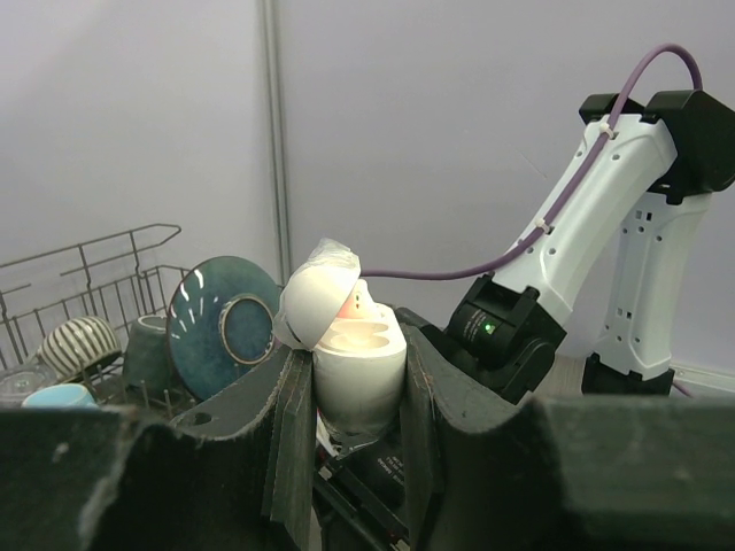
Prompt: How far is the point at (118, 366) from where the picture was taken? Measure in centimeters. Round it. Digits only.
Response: 67

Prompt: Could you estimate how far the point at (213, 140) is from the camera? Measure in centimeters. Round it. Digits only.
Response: 87

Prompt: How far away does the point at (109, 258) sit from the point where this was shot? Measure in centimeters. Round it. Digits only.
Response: 73

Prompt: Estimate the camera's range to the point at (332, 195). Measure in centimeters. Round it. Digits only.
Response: 98

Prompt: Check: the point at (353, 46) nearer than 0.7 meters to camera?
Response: nope

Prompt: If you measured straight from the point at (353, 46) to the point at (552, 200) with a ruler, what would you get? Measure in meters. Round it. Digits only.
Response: 0.64

